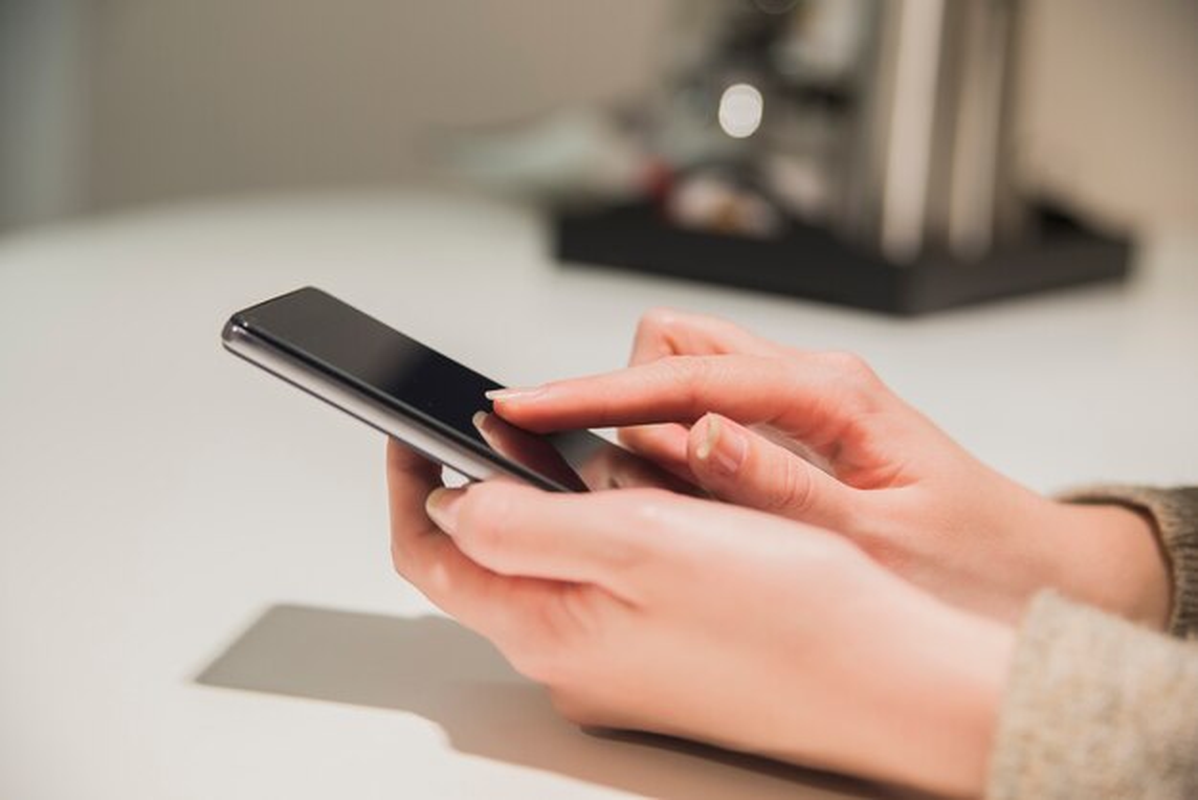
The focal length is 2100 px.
Relative to the camera, the smartphone seen at 418,395 sits at a depth of 53.2 cm.
Between the surface at 764,276 and the surface at 638,412, the one that lies farther from the camera is the surface at 764,276.
Taking depth into account, the blurred black base seen at 841,261 and the smartphone seen at 418,395 are 52.7 cm apart.
The distance from the camera to the blurred black base is 102.9 cm.
Depth comparison of the surface at 301,337 and the surface at 301,598: the farther is the surface at 301,598.
The distance separating the surface at 301,337 and the surface at 638,412 is roughly 9.8 cm.
